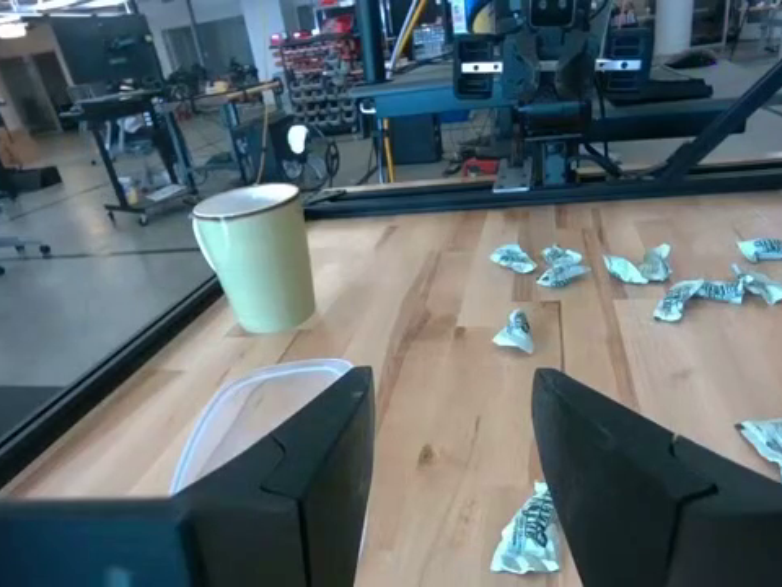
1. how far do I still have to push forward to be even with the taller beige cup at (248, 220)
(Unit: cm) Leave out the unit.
27.3
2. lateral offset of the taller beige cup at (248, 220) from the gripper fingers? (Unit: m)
left: 0.124
